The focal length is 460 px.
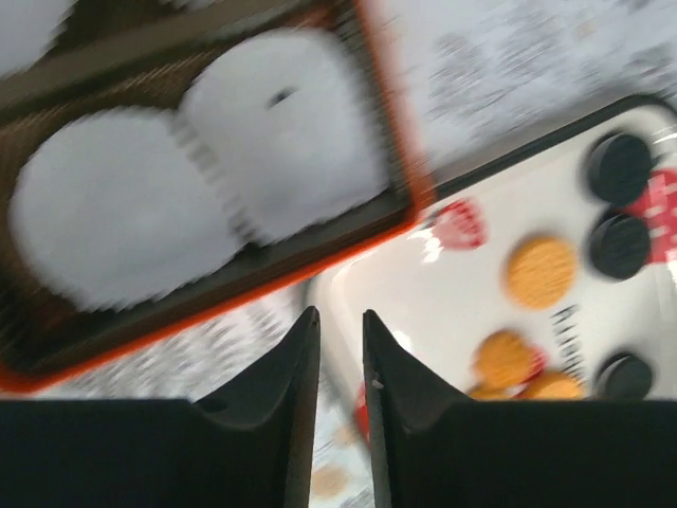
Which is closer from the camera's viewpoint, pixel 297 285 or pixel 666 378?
pixel 297 285

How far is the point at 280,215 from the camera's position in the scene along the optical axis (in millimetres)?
245

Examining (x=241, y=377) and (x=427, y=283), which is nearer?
(x=241, y=377)

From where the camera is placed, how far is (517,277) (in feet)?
0.93

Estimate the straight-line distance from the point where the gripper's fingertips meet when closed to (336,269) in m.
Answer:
0.11

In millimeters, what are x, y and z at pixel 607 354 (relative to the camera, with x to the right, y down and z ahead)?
(202, 75, 333)

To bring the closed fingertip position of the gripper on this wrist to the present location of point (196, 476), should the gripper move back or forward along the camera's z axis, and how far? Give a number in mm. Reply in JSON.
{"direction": "back", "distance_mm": 113}

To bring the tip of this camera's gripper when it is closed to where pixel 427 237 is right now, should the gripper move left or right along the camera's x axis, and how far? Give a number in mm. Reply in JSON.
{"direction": "right", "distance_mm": 52}

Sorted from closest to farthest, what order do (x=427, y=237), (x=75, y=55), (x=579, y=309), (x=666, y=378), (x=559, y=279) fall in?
(x=75, y=55) → (x=427, y=237) → (x=559, y=279) → (x=579, y=309) → (x=666, y=378)

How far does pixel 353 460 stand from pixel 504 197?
0.657 ft

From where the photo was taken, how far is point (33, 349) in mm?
213

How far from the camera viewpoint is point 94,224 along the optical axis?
8.53 inches

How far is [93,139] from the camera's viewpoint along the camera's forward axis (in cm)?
20.3

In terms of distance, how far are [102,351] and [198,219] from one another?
7.6cm

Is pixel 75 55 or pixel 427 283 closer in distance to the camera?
pixel 75 55

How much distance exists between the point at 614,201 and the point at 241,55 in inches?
9.36

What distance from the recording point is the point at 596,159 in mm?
275

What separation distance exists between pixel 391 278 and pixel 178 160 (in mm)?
135

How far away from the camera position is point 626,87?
0.27 m

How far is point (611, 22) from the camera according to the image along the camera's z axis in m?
0.26

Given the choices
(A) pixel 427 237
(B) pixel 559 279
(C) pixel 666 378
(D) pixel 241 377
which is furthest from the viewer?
(C) pixel 666 378

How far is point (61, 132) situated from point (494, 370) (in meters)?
0.28

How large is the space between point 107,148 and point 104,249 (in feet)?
0.16

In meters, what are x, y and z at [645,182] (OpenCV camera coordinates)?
(0.197, -0.046, 0.284)

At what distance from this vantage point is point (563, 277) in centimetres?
29.0

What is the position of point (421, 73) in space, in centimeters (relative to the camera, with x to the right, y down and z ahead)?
(4.4, -9.6, 24.1)

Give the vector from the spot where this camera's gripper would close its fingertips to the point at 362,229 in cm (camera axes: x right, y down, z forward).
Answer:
(1.1, -3.3, 8.9)
